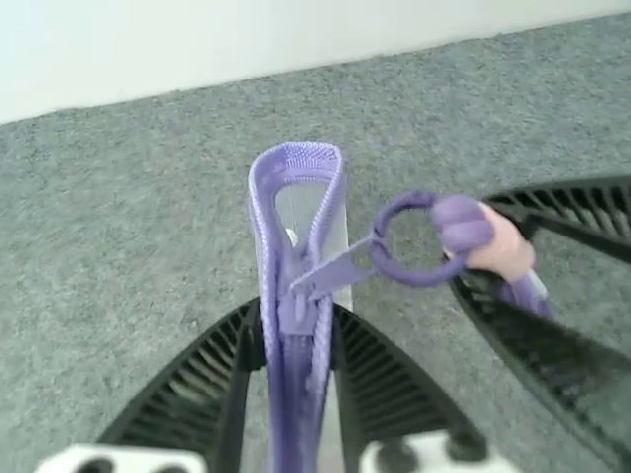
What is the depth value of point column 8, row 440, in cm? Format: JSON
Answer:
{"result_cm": 30}
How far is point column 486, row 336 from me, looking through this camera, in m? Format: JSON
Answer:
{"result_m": 0.11}
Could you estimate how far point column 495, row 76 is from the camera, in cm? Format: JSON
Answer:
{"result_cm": 48}
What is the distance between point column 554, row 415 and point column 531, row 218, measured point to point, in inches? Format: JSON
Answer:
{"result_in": 2}
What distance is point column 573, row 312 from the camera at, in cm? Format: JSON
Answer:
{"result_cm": 36}
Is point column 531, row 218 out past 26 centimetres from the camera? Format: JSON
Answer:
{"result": false}
